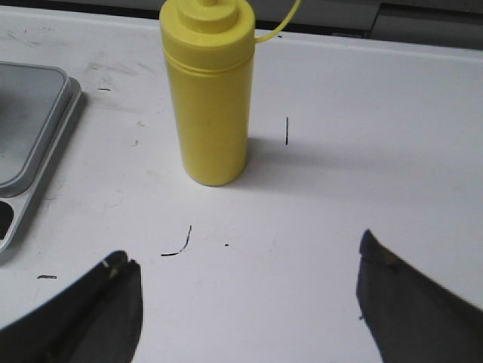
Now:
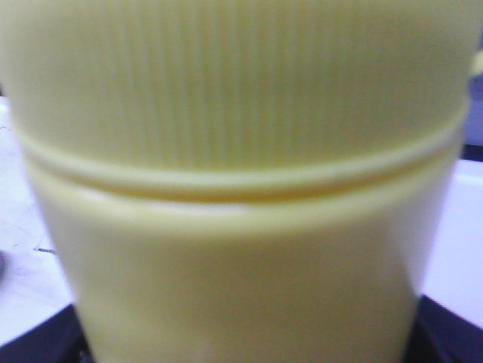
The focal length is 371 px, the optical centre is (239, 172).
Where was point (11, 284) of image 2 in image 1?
[95, 103]
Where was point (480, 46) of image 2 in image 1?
out of view
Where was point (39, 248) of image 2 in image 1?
[102, 87]
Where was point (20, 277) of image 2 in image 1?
[98, 100]
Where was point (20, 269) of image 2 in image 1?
[96, 97]
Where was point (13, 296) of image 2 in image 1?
[98, 107]
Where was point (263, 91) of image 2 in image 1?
out of view
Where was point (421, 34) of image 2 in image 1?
out of view
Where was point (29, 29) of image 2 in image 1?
out of view
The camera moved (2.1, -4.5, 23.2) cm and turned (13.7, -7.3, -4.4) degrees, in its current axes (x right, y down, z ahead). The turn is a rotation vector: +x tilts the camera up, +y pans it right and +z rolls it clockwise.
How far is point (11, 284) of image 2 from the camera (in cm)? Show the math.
Match in image 1: (95, 103)
Lens distortion: small
With the camera's turn undone = (95, 103) rotated by (-13.7, 7.3, 4.4) degrees = (151, 185)
Parallax in x = 151 - 11 = 140 px
Pixels from centre = 151 - 239 = -88 px
Depth = (focal length * move right - pixels from centre * move ahead) / parallax = (371 * 2.1 - (-88) * 23.2) / 140 = (779.1 - (-2041.6)) / 140 = 2820.7 / 140 = 20.1 cm
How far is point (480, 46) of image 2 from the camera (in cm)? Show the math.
Match in image 1: out of view, so can't triangulate
Estimated depth ~ 13.2 cm
